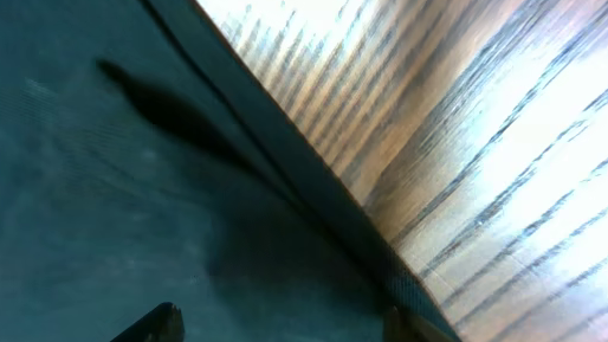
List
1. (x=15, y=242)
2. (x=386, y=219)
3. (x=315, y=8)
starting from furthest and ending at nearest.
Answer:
(x=15, y=242), (x=386, y=219), (x=315, y=8)

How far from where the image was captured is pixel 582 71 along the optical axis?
74 millimetres

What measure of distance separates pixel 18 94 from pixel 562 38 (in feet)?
0.405

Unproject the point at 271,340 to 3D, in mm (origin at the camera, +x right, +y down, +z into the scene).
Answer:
(-11, 56, 124)

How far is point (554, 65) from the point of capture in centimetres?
7.4

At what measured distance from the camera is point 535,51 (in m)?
0.074

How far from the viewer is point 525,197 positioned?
0.088 m

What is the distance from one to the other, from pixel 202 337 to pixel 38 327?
0.244 feet

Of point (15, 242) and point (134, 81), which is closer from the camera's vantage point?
point (134, 81)

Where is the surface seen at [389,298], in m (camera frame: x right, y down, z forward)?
(0.024, 0.036, 0.108)

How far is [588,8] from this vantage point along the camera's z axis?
0.227 feet

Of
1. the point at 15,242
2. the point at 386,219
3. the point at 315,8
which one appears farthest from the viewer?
the point at 15,242

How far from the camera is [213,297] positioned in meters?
0.119

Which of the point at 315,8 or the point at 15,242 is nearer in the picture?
the point at 315,8

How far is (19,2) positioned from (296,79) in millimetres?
65

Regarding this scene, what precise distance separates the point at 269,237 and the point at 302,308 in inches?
1.08

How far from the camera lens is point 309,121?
0.087 metres

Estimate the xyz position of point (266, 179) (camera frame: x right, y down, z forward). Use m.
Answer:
(-0.009, 0.002, 0.095)

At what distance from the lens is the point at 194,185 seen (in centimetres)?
10.0

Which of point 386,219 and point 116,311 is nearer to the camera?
point 386,219

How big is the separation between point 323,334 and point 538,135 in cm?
8.1

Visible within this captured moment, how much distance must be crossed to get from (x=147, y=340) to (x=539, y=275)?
93 mm

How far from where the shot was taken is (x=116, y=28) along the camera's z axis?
0.273 ft
